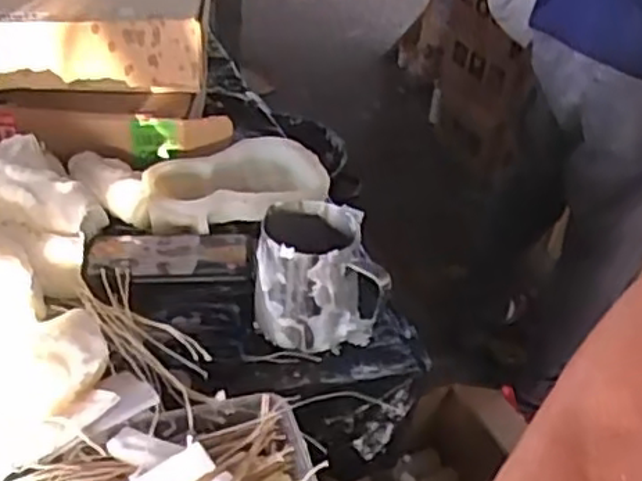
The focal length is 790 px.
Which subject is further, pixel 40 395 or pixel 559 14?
pixel 559 14

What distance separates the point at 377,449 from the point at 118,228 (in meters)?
0.337

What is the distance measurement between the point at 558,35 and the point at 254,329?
821mm

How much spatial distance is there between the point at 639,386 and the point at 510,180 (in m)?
1.256

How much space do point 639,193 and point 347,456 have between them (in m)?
0.790

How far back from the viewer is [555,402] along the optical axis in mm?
396

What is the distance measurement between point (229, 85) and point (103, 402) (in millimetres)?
577

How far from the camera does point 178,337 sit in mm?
652

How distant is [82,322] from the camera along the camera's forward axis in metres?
0.601

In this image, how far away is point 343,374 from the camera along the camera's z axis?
658 mm

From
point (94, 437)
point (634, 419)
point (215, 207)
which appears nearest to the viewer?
point (634, 419)

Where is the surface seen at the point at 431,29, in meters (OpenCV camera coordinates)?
(0.342, -0.646, 2.470)

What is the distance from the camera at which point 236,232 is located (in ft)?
2.613

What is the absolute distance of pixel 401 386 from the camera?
2.161ft

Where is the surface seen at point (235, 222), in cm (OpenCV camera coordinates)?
(-8.7, -1.7, 79.9)

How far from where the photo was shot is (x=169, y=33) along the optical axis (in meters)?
0.830

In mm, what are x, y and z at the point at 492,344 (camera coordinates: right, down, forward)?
(375, 228, 1717)

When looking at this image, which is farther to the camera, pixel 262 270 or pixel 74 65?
pixel 74 65

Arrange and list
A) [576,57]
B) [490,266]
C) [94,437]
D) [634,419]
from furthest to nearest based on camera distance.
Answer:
1. [490,266]
2. [576,57]
3. [94,437]
4. [634,419]

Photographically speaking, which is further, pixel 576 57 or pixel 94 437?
pixel 576 57

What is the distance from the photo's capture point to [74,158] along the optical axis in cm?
79.7

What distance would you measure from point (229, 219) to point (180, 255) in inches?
2.91

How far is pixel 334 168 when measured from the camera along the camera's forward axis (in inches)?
69.04
